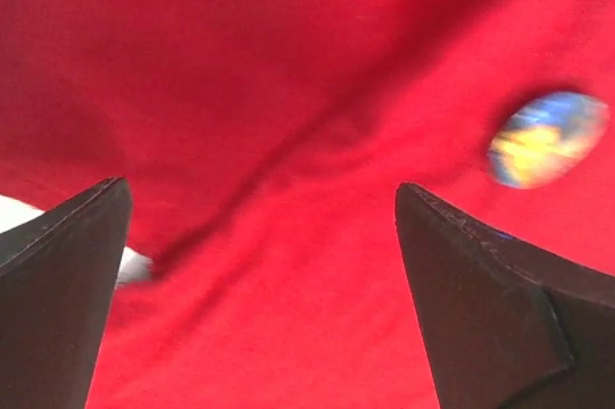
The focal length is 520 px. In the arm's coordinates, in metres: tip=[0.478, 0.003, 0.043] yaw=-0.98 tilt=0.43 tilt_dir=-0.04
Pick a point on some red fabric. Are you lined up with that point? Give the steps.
Red fabric: pixel (273, 16)
Spot straight below the gripper: (243, 152)
Gap right in the picture ≈ 0.009 m
Gap up in the picture ≈ 0.044 m
Picture right, in the arm's axes = (cos(yaw), sin(yaw)) = (cos(-0.98), sin(-0.98)) = (0.557, -0.830)
Picture up, in the arm's axes = (-sin(yaw), cos(yaw)) = (0.830, 0.557)
Move = gap right × picture right + gap up × picture up = 0.009 × (0.557, -0.830) + 0.044 × (0.830, 0.557) = (0.042, 0.017) m
Target = tip + move = (0.478, 0.003) + (0.042, 0.017) = (0.520, 0.020) m
Length of the move = √(0.042² + 0.017²) = 0.045 m
Lined up (within 0.02 m)? 0.045 ≥ 0.02, so no
